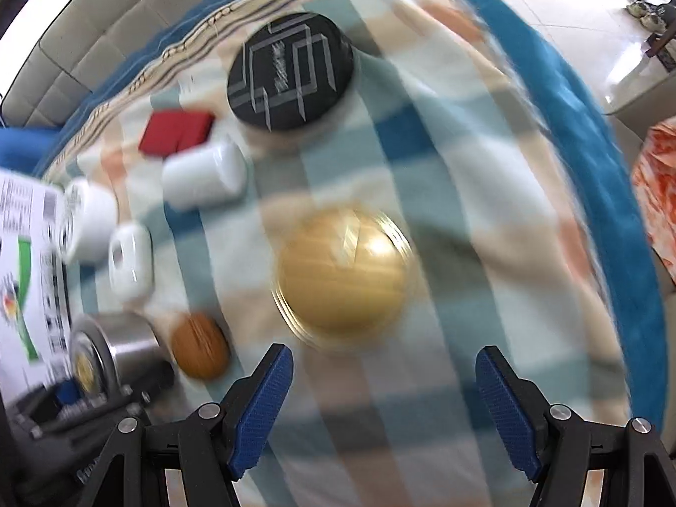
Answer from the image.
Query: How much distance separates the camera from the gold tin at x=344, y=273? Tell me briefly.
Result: About 0.124 m.
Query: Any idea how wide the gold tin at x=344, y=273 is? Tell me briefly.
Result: roughly 0.059 m
